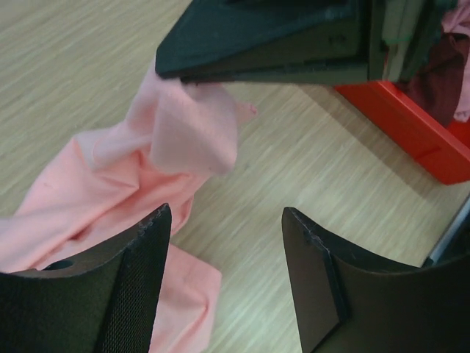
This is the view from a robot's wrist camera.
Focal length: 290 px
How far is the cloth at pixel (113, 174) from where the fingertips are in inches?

Around 6.6 inches

